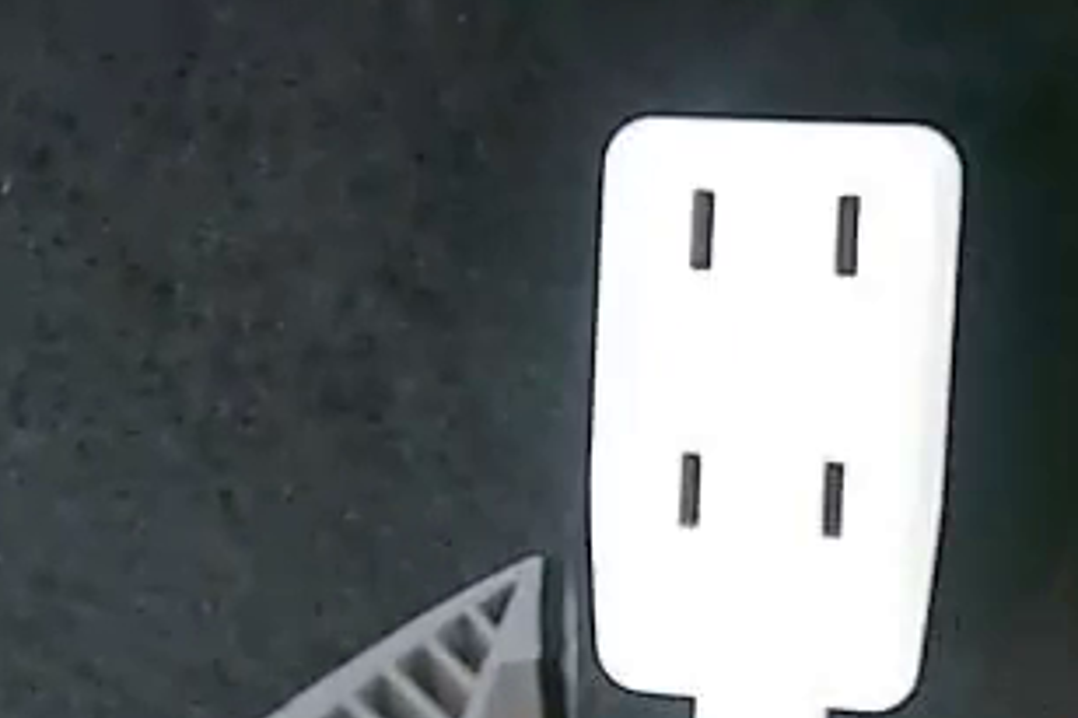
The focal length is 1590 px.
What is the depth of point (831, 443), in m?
0.13
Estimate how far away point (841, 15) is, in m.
0.15
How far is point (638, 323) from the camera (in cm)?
13.2
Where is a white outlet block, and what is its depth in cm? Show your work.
Position in the image: (796, 362)
Endpoints: (594, 435), (944, 452)
Size in pixels = √((944 − 594)² + (452 − 435)²) = 350 px
Physical size ≈ 3.0 cm
Distance from the camera = focal length × physical size / size in pixels = 1590 × 3.0 / 350 = 13.6 cm
